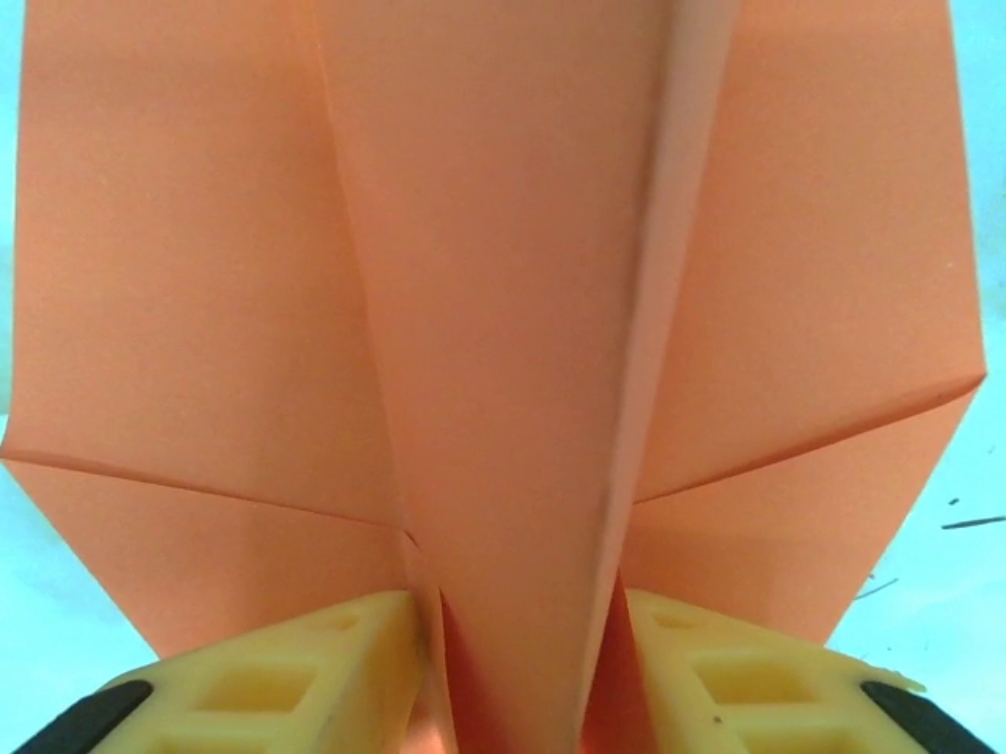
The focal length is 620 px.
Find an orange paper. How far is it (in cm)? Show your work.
Pixel: (396, 297)
Opposite edges: (14, 377), (980, 377)
Size in pixels = 980 - 14 = 966 px
Actual size ≈ 13.4 cm
Depth = focal length × actual size / size in pixels = 620 × 13.4 / 966 = 8.6 cm
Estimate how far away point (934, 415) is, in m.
0.090
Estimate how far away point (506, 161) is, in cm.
6.9
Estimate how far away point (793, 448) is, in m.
0.089
